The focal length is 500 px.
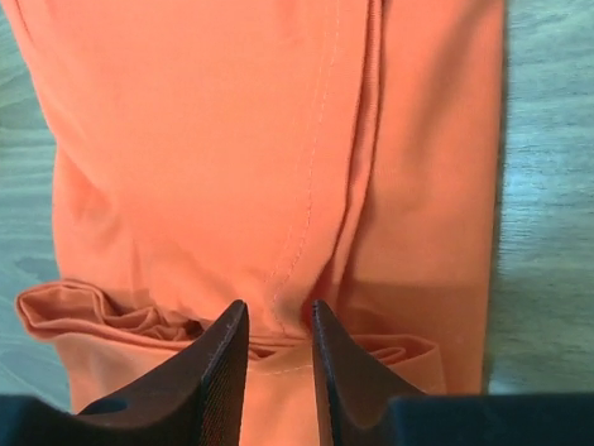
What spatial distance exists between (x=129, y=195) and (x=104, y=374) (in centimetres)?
9.6

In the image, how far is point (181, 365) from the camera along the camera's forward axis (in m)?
0.094

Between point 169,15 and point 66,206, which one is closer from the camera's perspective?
point 169,15

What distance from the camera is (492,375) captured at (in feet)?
0.474

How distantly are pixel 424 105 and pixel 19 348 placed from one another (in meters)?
0.323

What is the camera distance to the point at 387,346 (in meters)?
0.156

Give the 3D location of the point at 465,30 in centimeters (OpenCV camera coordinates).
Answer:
(4.6, -5.2, 13.7)

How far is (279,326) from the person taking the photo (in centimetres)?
17.5

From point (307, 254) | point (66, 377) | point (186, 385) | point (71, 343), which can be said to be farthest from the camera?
point (66, 377)

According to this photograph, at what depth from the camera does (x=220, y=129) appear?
19.7 centimetres

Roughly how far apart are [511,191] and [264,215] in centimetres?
8.6

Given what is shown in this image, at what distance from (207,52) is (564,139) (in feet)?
0.438

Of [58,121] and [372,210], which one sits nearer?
[372,210]

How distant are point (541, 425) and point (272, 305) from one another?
0.144 metres

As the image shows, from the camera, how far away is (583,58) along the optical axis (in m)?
0.123

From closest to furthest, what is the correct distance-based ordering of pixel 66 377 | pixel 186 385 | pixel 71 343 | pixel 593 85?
pixel 186 385
pixel 593 85
pixel 71 343
pixel 66 377

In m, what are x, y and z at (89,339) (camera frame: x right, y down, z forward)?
(-0.096, 0.054, 0.227)

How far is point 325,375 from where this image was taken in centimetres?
9.3

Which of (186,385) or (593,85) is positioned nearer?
(186,385)

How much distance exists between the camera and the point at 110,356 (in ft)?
0.770

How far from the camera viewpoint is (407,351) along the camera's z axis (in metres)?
0.153

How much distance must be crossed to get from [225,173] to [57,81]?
11.0cm

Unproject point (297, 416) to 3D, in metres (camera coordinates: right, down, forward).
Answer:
(0.000, 0.074, 0.187)
